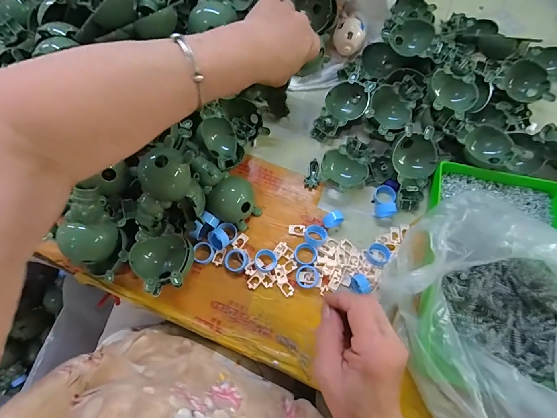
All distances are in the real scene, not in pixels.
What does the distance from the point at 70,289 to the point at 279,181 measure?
403 millimetres

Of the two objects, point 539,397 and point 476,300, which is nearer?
point 539,397

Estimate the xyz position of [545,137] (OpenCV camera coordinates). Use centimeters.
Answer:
(31.8, -8.5, 37.1)

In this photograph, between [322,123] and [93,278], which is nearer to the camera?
[93,278]

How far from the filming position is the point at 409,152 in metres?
0.40

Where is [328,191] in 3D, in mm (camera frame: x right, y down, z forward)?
(67, -24, 418)

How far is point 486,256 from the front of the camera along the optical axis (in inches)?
11.50

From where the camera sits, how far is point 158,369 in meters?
0.31

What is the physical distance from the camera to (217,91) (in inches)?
11.07

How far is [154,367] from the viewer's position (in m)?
0.31

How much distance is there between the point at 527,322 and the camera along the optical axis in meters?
0.33

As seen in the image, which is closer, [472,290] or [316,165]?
[472,290]

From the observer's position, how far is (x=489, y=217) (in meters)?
0.31

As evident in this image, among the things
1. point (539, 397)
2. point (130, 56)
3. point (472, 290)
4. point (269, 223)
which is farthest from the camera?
point (269, 223)

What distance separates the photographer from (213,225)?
0.38m

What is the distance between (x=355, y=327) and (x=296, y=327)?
109 mm

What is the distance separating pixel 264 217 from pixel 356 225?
0.392 ft

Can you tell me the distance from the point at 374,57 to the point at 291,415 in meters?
0.48

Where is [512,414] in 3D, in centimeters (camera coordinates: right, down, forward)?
(21.0, 18.4, 27.9)

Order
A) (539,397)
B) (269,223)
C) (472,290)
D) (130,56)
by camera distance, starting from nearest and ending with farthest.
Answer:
(130,56)
(539,397)
(472,290)
(269,223)

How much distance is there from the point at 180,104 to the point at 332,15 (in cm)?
31.4

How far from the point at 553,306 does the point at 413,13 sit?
0.44 metres

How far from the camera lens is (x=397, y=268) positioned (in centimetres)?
34.5
